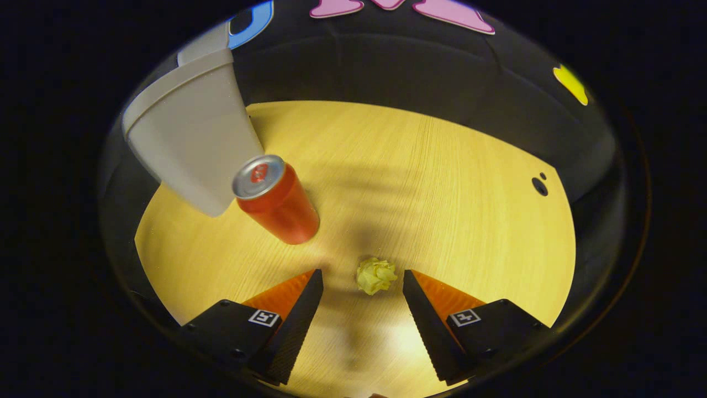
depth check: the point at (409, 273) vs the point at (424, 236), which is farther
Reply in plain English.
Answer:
Depth comparison of the point at (409, 273) and the point at (424, 236): the farther is the point at (424, 236).
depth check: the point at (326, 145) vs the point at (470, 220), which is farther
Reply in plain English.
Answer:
Depth comparison of the point at (326, 145) and the point at (470, 220): the farther is the point at (326, 145).
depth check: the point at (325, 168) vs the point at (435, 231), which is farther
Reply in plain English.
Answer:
Depth comparison of the point at (325, 168) and the point at (435, 231): the farther is the point at (325, 168).
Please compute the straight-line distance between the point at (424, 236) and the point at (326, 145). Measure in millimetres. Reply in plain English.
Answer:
The point at (424, 236) and the point at (326, 145) sit about 246 mm from each other.
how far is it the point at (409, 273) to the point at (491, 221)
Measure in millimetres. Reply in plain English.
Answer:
The distance separating the point at (409, 273) and the point at (491, 221) is roughly 175 mm.
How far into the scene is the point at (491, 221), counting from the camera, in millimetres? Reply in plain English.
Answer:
The camera's distance to the point at (491, 221) comes out to 207 mm.
